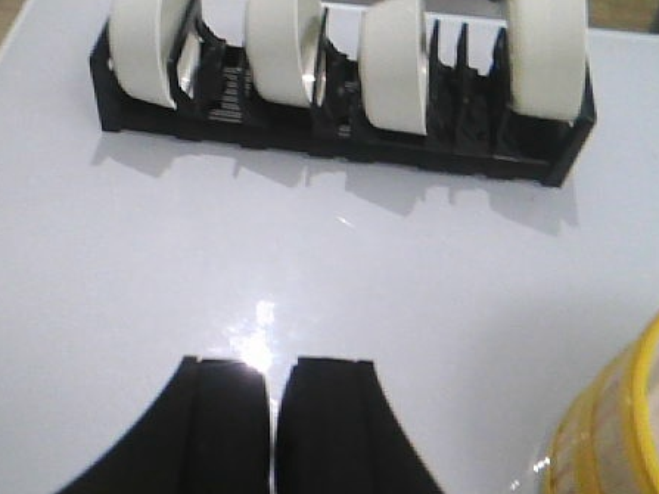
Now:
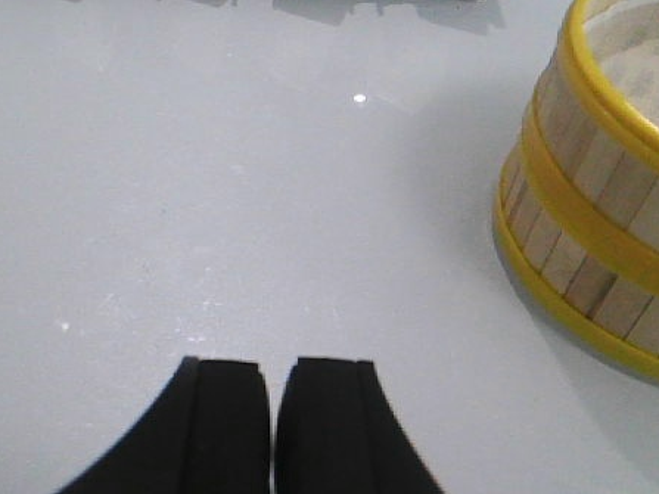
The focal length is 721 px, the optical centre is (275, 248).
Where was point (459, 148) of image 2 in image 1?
[516, 388]
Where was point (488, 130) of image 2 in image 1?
[548, 367]
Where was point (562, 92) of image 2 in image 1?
[617, 448]
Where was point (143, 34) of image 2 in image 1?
[219, 222]
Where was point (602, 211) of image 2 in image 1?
out of view
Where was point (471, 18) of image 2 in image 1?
[544, 211]
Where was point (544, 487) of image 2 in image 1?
out of view
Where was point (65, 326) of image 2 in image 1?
out of view
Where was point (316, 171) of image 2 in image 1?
hidden
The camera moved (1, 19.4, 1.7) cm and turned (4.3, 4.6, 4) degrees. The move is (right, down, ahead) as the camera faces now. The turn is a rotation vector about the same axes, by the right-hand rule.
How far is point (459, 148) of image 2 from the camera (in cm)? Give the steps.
In image 1: (516, 388)
Lens distortion: small
Corrected for the turn = (516, 388) rotated by (-4.3, -4.6, -4) degrees = (468, 426)
Disparity in y = 426 − 148 = 278 px
Pixels from centre = 426 − 248 = 178 px
Depth = (focal length × move down − pixels from centre × move ahead) / disparity = (721 × 19.4 − 178 × 1.7) / 278 = (13987.4 − 302.6) / 278 = 13684.8 / 278 = 49.2 cm
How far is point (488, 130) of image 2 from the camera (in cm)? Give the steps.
In image 1: (548, 367)
Lens distortion: small
Corrected for the turn = (548, 367) rotated by (-4.3, -4.6, -4) degrees = (496, 402)
Disparity in y = 402 − 130 = 272 px
Pixels from centre = 402 − 248 = 154 px
Depth = (focal length × move down − pixels from centre × move ahead) / disparity = (721 × 19.4 − 154 × 1.7) / 272 = (13987.4 − 261.8) / 272 = 13725.6 / 272 = 50.5 cm
